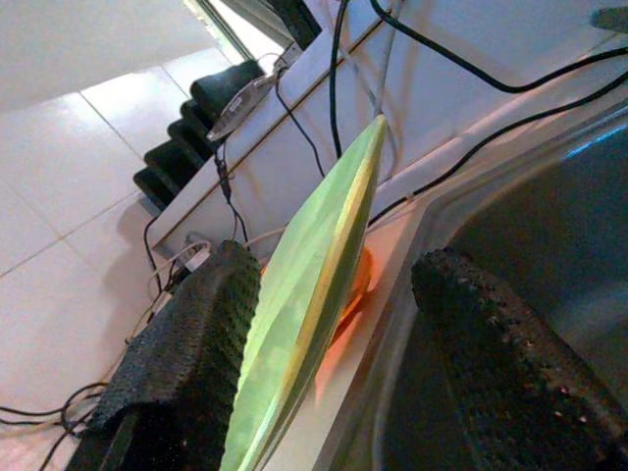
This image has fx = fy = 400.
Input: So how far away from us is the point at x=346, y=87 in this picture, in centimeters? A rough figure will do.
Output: 47
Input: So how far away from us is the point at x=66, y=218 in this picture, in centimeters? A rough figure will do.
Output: 79
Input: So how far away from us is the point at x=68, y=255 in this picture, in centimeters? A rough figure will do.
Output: 77
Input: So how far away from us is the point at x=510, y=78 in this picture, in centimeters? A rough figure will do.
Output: 40
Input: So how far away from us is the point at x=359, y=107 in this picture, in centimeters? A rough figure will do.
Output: 48
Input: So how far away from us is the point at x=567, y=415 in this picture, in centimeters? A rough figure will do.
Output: 6
